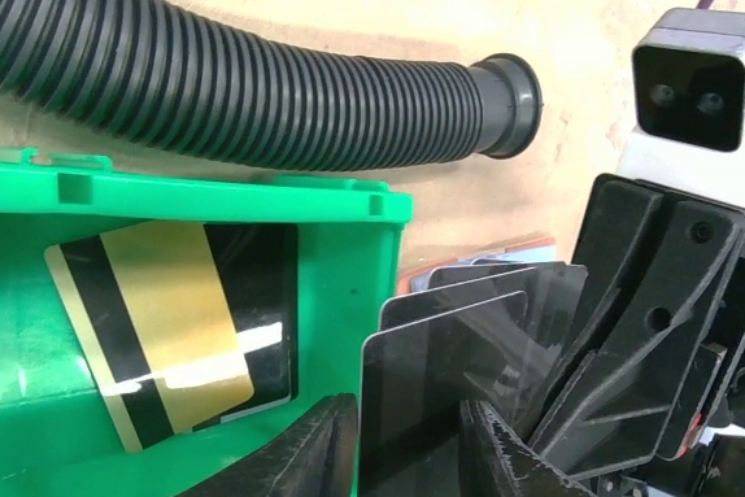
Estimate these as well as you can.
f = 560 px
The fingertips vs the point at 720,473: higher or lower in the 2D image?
In the 2D image, the fingertips appear higher than the point at 720,473.
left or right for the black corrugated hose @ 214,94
My answer: left.
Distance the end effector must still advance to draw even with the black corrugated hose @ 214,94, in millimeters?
About 91 mm along the axis.
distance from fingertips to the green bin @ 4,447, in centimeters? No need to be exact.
Close to 15 cm.
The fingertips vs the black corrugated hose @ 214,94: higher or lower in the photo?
The fingertips are lower in the photo.
